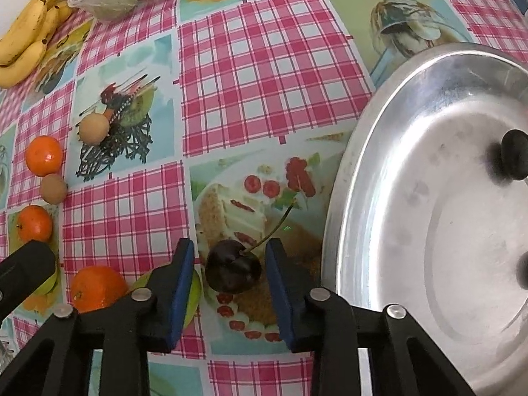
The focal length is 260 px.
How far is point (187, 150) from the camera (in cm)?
16.3
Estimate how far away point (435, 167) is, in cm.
11.1
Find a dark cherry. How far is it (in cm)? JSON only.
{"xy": [233, 266], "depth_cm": 11.9}
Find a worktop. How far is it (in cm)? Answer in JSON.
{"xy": [262, 57], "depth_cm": 16.2}
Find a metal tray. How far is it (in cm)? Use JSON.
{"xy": [347, 193], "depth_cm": 9.7}
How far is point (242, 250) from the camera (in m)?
0.124
